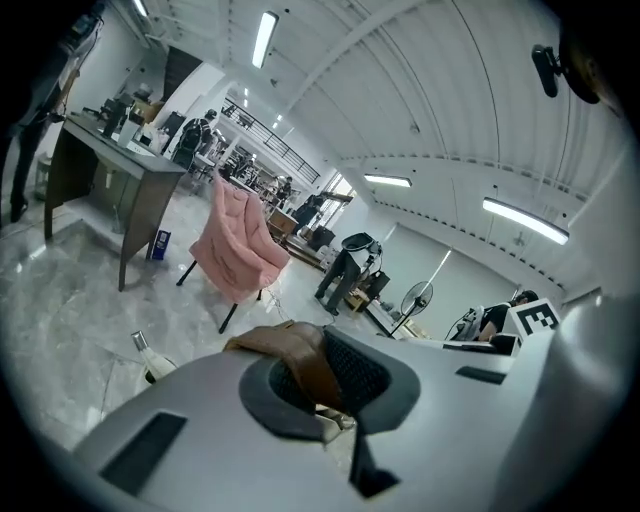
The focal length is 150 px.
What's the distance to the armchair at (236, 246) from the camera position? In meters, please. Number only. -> 0.780
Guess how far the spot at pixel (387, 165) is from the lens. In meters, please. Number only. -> 2.553
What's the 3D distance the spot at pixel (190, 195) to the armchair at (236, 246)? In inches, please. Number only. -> 119.2
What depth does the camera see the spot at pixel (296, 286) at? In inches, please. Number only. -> 93.6
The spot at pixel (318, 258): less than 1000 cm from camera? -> Yes
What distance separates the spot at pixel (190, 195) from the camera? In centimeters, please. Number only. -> 244.9
